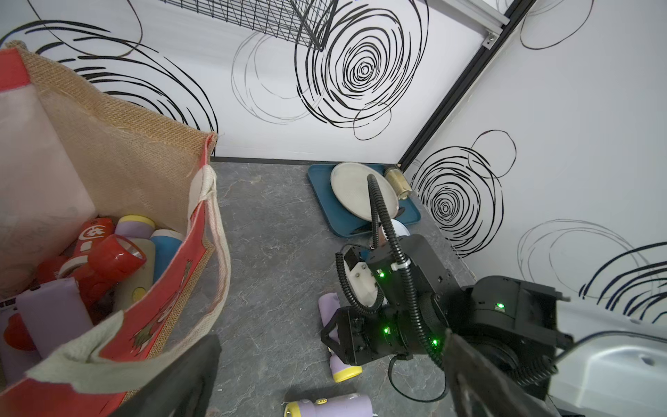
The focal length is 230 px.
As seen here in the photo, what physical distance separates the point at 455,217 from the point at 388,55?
18.51 inches

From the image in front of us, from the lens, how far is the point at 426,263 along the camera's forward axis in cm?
23.7

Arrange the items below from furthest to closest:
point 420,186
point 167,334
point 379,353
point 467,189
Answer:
point 420,186, point 467,189, point 167,334, point 379,353

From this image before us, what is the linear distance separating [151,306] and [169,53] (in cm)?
41.4

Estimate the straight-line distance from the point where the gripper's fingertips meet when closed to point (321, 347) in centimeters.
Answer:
33.1

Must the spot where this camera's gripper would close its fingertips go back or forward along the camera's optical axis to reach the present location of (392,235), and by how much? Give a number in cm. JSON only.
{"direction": "forward", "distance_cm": 12.8}

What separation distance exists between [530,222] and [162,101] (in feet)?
2.75

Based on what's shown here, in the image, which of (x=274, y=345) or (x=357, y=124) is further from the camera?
(x=357, y=124)

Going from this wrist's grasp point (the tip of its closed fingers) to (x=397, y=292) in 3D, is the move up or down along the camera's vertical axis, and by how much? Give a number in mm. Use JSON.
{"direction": "down", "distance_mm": 29}

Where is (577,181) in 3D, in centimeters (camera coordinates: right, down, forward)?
(50.9, -5.7, 48.0)

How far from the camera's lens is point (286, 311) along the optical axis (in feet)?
1.30

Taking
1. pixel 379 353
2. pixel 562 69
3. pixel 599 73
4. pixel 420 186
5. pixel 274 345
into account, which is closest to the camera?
pixel 379 353

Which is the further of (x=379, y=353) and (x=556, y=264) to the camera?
(x=556, y=264)

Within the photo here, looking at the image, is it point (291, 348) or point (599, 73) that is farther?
point (599, 73)

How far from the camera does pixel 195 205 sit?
199 millimetres

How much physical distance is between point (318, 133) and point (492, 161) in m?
0.47

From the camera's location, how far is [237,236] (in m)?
0.44

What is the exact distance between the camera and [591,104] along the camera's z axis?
457 millimetres

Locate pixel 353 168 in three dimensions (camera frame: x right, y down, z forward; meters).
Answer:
(0.063, -0.113, 0.668)

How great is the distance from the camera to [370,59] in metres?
0.53

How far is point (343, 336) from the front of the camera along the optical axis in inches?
12.29

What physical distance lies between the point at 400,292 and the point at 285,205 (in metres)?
0.35

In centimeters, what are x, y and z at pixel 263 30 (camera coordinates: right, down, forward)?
(-12.3, -30.6, 42.1)

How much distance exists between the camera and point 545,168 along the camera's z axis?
52.4 cm

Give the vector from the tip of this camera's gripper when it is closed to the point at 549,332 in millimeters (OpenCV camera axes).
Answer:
(163, 34, 78)

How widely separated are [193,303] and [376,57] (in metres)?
0.58

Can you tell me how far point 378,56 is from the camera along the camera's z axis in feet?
1.75
